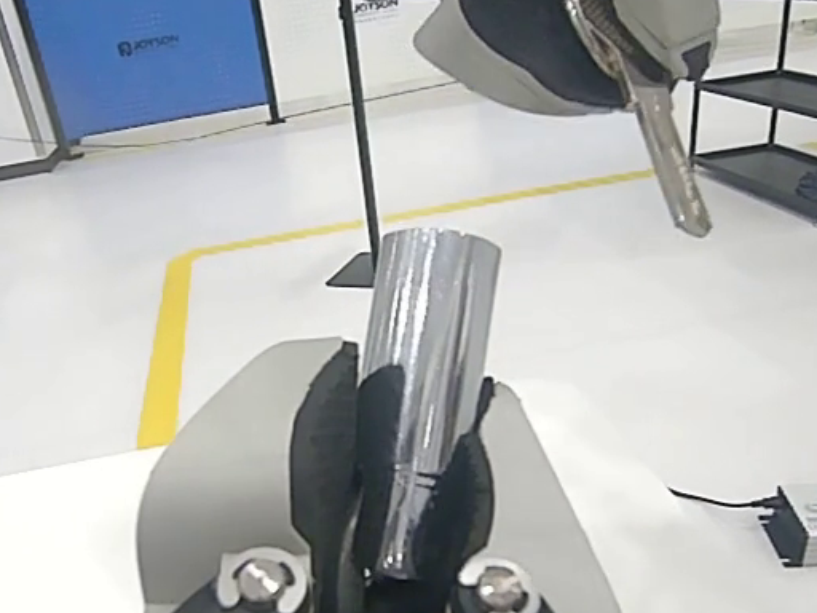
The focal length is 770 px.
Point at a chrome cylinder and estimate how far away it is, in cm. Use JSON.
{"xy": [433, 286], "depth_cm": 10.8}
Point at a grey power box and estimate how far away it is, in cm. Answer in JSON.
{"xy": [816, 525], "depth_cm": 123.3}
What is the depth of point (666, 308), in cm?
212.6
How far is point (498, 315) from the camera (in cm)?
225.8
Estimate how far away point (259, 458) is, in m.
0.088
